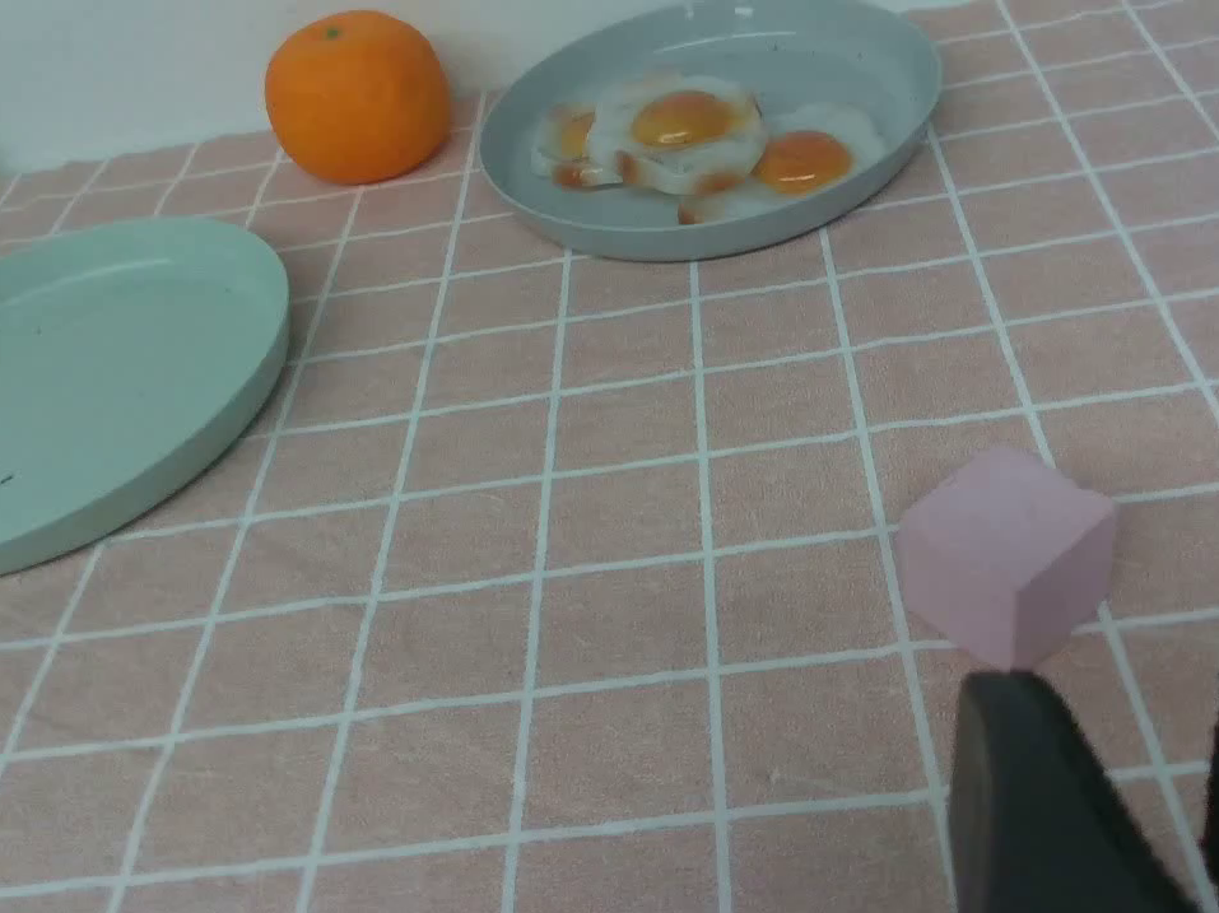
[INFO] width of the pink cube in scene (cm): 5.2
[INFO] estimated depth of the pink cube (cm): 25.8
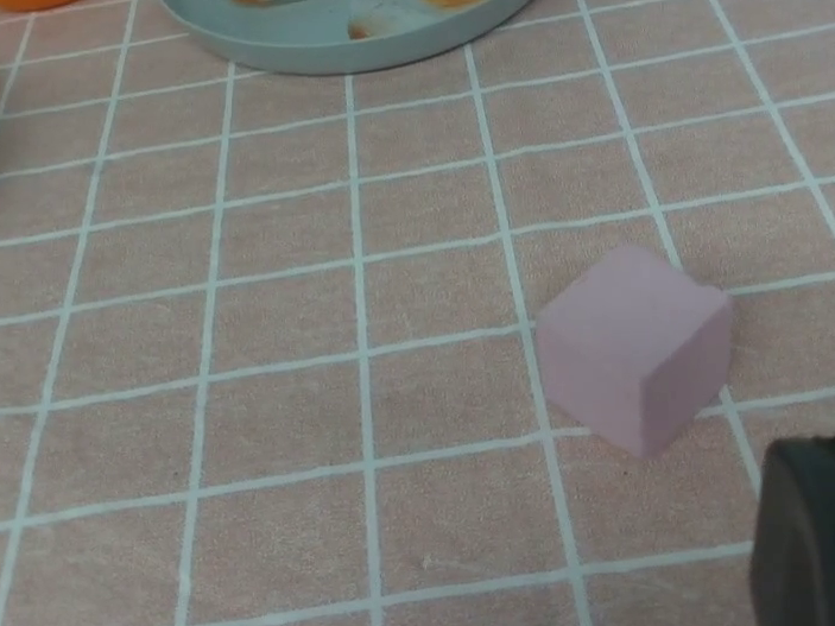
[INFO] estimated depth of the pink cube (cm): 25.9
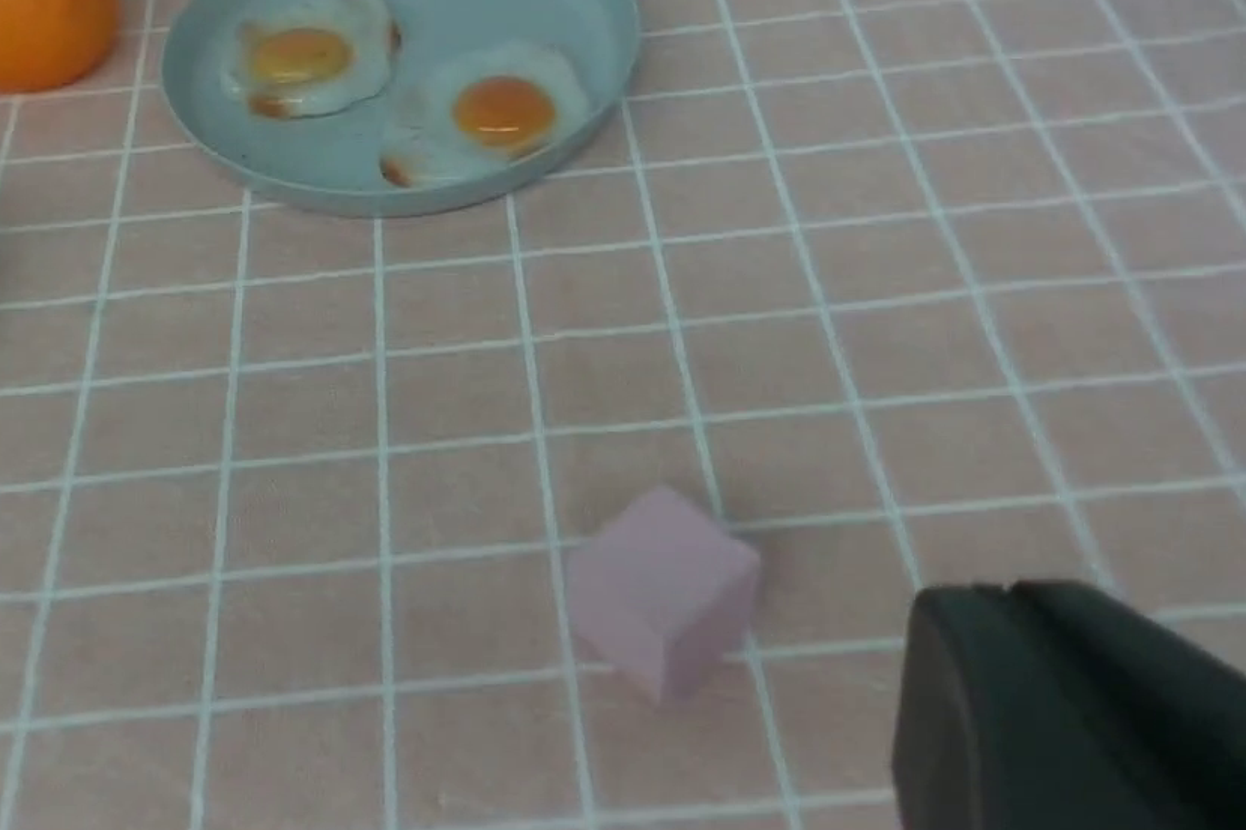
[INFO] estimated depth of the pink cube (cm): 33.3
